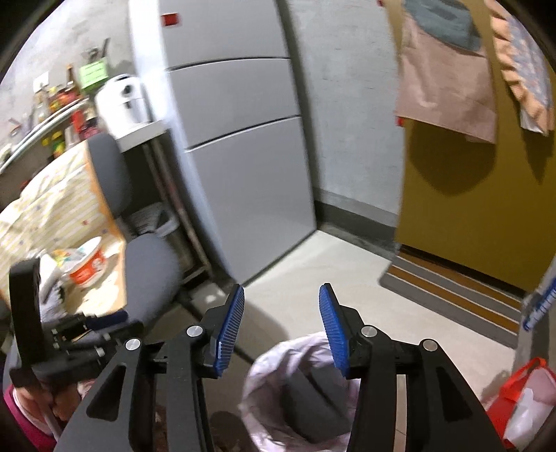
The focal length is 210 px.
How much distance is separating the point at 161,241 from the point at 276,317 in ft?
1.671

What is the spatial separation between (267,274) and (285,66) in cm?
89.7

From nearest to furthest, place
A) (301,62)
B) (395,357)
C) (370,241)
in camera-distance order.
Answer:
(395,357) < (301,62) < (370,241)

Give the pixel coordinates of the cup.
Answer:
[87,266]

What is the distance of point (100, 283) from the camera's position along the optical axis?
0.358 meters

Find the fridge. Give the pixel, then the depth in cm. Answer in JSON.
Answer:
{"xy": [243, 167], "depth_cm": 71.3}

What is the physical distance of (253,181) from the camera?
763mm

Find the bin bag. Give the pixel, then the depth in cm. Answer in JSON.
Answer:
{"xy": [275, 362], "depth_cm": 36.9}

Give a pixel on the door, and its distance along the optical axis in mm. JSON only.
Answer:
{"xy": [462, 216], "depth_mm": 537}

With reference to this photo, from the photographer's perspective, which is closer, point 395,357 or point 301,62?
point 395,357

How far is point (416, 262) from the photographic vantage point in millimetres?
802

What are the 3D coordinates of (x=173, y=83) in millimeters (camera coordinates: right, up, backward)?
(-307, 438, -440)

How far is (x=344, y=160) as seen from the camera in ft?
2.860

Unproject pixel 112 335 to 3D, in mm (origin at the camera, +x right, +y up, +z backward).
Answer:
(-164, -97, -143)

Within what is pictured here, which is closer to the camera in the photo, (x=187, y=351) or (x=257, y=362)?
(x=187, y=351)

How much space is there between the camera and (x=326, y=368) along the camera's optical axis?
16.06 inches

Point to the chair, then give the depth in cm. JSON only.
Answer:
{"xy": [149, 271], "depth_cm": 34.8}

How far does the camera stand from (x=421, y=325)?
23.17 inches

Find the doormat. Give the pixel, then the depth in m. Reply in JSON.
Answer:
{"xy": [452, 289], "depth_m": 0.644}

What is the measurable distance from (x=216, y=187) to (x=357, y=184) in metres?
0.600

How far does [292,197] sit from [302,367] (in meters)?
0.698

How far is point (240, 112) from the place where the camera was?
62.4 cm

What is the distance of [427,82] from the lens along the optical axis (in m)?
0.314
